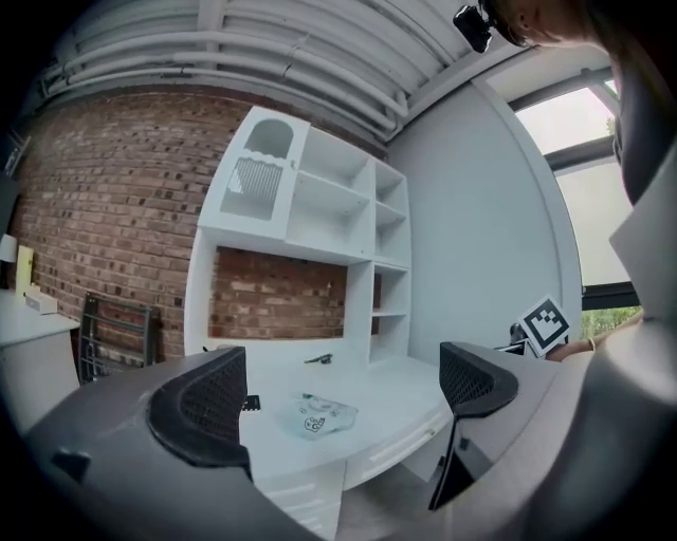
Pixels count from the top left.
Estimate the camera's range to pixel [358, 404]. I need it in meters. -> approximately 0.398 m
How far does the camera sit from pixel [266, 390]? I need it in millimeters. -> approximately 410 mm
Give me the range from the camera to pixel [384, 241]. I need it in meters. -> approximately 1.083 m
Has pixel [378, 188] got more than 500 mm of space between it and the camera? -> yep
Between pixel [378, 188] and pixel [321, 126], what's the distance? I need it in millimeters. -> approximately 745 mm
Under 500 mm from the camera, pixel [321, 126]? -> nope
